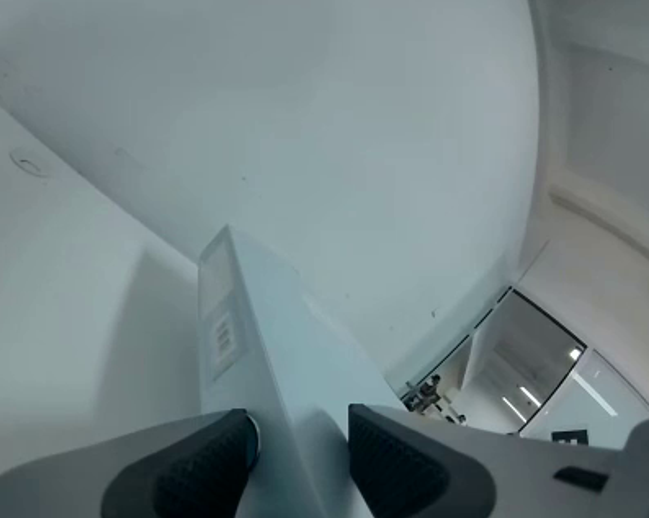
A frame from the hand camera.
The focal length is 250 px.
Now find how far pixel (128, 87) is from pixel (131, 190).
A) 7.2 inches
B) 4.1 inches
C) 12.5 inches
D) 2.4 inches

A

distance from pixel (448, 327) to pixel (447, 164)?
A) 5.5 inches
B) 10.8 inches
C) 42.2 inches
D) 21.4 inches

C

What is the depth value of pixel (139, 102)?
A) 27.4 inches
B) 12.5 inches

B

Which of pixel (128, 87) and pixel (448, 327) is the camera farther from?
A) pixel (128, 87)
B) pixel (448, 327)

B

Can you tell if pixel (466, 144) is closer to the camera than pixel (519, 247)?
A) Yes
B) No

A

Could you tell me how far apart pixel (466, 144) and pixel (139, 102) really are?
A) 67.5 inches
B) 17.8 inches
C) 131.6 inches
D) 34.7 inches

D

Which is farther from the spot the photo was taken from, pixel (131, 190) or pixel (447, 164)?
A) pixel (131, 190)
B) pixel (447, 164)

B

